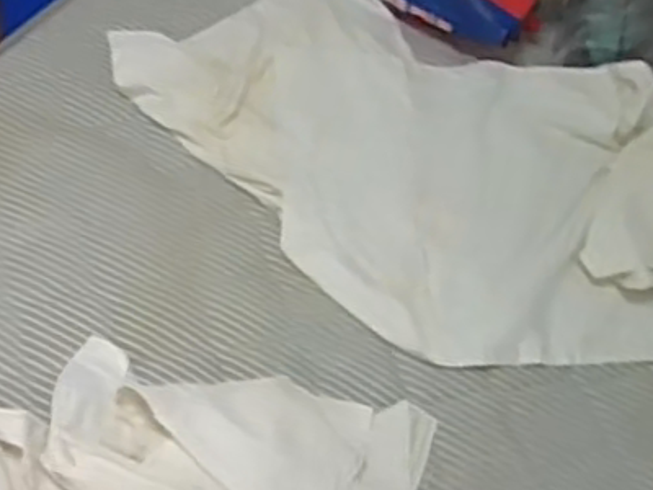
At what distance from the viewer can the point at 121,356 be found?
3.375 feet

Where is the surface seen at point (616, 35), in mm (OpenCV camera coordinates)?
(390, -292, 1442)

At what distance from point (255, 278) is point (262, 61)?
0.357 m

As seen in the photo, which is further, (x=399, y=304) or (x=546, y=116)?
(x=546, y=116)

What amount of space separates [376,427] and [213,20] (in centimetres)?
66.0

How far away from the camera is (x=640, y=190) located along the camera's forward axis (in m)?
1.382

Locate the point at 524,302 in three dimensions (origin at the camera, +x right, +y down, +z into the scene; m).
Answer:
(0.228, 0.067, 1.235)

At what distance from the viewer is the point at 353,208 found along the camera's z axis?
126.3 cm

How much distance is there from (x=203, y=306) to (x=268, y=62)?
1.346 feet

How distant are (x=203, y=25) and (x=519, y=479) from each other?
74.5cm

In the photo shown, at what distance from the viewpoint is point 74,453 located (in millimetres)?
941

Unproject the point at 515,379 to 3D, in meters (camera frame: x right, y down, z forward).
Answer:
(0.205, 0.151, 1.174)

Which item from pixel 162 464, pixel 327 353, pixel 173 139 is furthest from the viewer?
pixel 173 139

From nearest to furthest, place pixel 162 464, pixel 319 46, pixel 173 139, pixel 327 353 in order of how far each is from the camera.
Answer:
pixel 162 464 → pixel 327 353 → pixel 173 139 → pixel 319 46

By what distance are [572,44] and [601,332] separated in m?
0.449

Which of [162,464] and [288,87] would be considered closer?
[162,464]

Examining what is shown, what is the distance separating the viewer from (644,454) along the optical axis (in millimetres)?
1141

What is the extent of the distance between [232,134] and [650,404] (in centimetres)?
58.4

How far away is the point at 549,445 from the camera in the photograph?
1.127 m

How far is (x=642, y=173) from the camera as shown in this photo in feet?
4.590

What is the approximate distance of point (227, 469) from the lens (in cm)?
91.9

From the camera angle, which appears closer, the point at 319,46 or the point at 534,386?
the point at 534,386

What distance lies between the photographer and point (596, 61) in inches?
56.24
